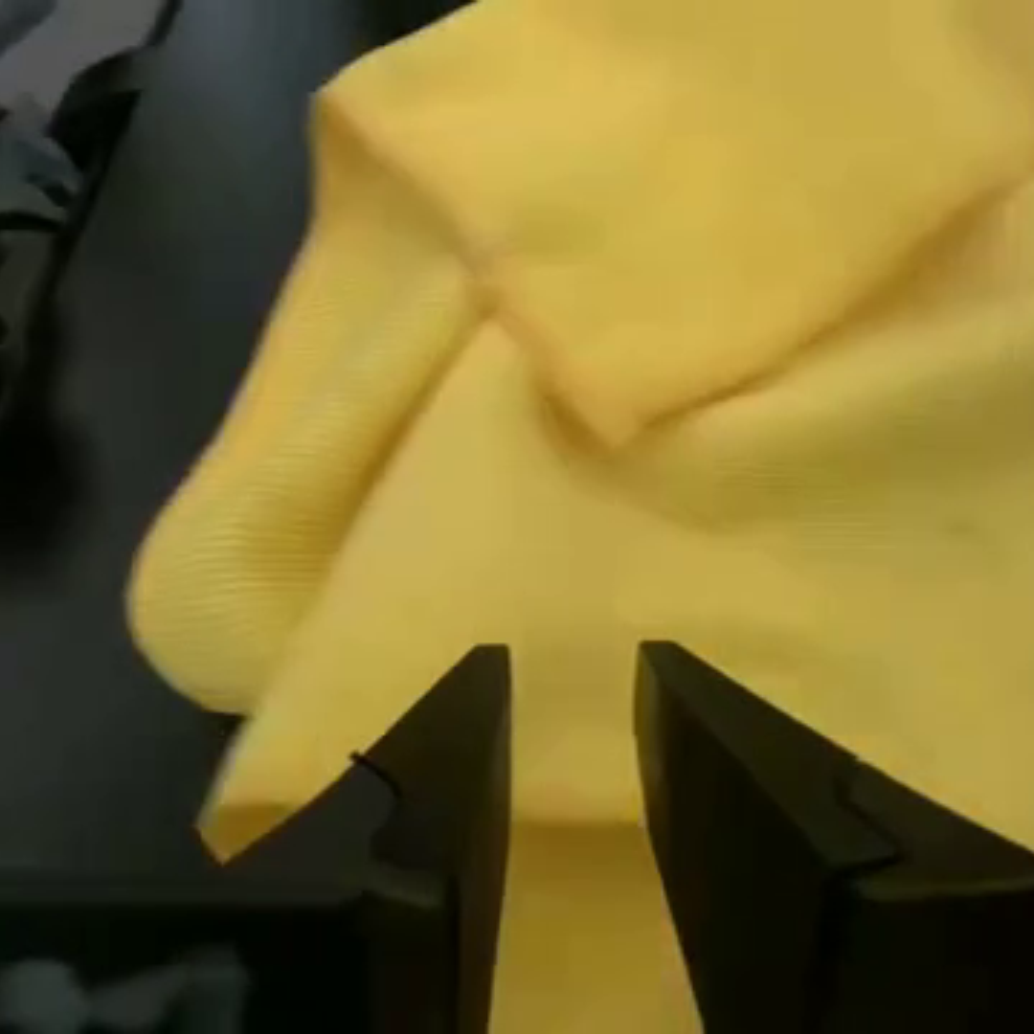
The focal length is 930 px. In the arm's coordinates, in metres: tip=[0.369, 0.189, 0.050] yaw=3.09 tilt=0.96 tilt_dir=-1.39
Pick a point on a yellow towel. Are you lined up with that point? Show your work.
Yellow towel: pixel (805, 291)
Going straight down, the gripper lands at: (625, 764)
Gap right in the image ≈ 0.040 m
Gap up in the image ≈ 0.083 m
Image right, in the arm's axes = (cos(yaw), sin(yaw)) = (cos(3.09), sin(3.09)) = (-0.999, 0.052)
Image up, in the arm's axes = (-sin(yaw), cos(yaw)) = (-0.052, -0.999)
Move = gap right * image right + gap up * image up = 0.040 * (-0.999, 0.052) + 0.083 * (-0.052, -0.999) = (-0.044, -0.081) m
New position = tip + move = (0.369, 0.189) + (-0.044, -0.081) = (0.325, 0.108) m
Distance to move = sqrt((-0.044)^2 + (-0.081)^2) = 0.092 m
Lined up (within 0.02 m)? 0.092 >= 0.02, so no
